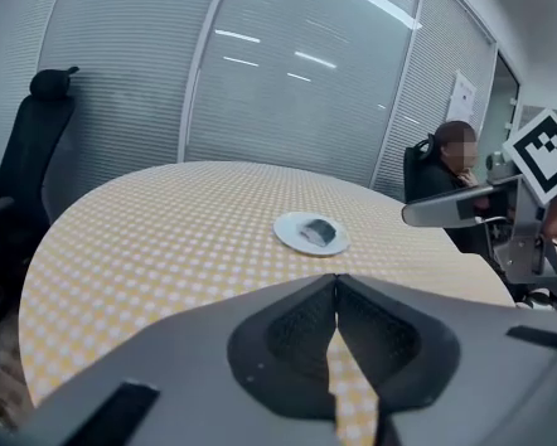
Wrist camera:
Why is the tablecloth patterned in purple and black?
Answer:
The tablecloth is not purple and black; it is patterned in yellow and white.
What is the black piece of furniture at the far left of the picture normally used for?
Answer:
Sitting on
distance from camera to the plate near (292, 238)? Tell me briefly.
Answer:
It's roughly 34.6 cm from the lens.
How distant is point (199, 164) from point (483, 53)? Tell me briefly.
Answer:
~228.5 cm
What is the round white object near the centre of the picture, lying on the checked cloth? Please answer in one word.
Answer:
Plate
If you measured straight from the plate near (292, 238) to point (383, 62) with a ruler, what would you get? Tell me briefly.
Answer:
Looks like 110.5 cm.
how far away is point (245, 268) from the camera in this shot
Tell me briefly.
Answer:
Maybe 27.9 cm.
